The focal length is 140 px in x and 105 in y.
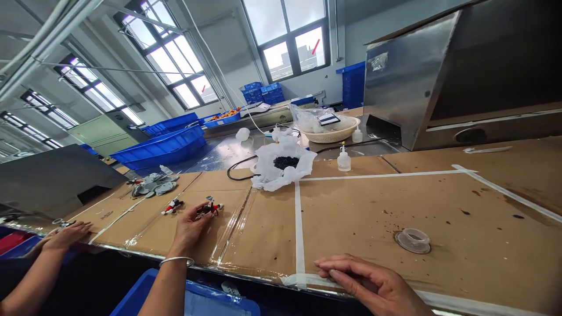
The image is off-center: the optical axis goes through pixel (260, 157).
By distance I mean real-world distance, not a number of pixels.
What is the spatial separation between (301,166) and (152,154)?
99.0 cm

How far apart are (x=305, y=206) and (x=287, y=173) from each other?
120mm

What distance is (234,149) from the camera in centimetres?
91.9

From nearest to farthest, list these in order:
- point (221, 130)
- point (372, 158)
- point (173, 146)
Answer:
1. point (372, 158)
2. point (173, 146)
3. point (221, 130)

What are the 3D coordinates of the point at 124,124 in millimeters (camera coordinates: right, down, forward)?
(-1569, -507, 1582)

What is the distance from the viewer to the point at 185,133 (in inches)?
37.94

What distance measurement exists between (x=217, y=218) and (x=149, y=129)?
1911 mm

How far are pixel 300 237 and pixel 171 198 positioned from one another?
550mm

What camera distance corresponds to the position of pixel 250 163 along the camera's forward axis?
2.221 ft

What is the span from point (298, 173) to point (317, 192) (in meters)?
0.092

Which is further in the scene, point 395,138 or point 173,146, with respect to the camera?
point 173,146

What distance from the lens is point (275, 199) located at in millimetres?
408

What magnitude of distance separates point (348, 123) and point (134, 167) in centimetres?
168.3

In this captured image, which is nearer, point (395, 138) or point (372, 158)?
point (372, 158)

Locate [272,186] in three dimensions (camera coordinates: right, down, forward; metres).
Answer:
(0.038, 0.112, 0.408)

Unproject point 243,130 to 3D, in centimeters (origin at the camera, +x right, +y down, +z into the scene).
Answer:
(-12.4, -26.7, 101.4)

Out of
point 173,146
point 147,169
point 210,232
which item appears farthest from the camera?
point 147,169

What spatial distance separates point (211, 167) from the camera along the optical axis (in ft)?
2.501

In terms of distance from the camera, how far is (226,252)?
30.8 centimetres

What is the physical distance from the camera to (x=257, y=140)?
1035 mm

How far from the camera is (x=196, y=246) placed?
347 mm

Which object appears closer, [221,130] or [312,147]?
[312,147]

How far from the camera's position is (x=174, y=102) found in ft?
11.010
